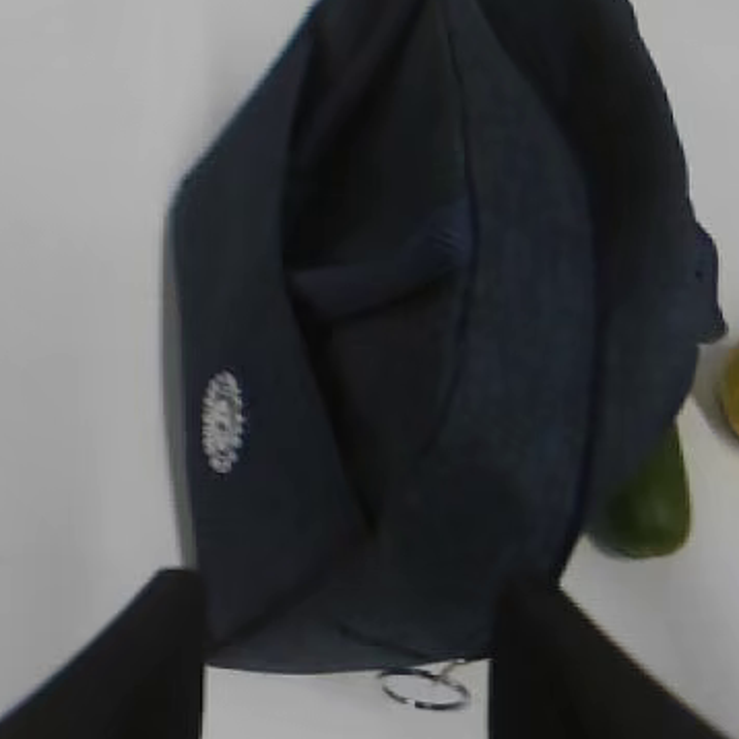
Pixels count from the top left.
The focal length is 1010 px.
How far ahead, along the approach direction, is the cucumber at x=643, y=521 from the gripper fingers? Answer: Along where the gripper points, the separation between its tips and the cucumber at x=643, y=521 is 25.3 cm.
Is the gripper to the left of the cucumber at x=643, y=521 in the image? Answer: Yes
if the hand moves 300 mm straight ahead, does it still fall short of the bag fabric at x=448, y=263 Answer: No
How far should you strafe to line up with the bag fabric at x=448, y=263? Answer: Seen from the wrist camera, the bag fabric at x=448, y=263 is offset from the fingertips by 2.4 cm to the right.
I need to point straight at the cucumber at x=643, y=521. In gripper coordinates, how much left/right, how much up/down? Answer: The alignment correction needed for the cucumber at x=643, y=521 in the gripper's frame is 11.8 cm to the right and 13.3 cm down.
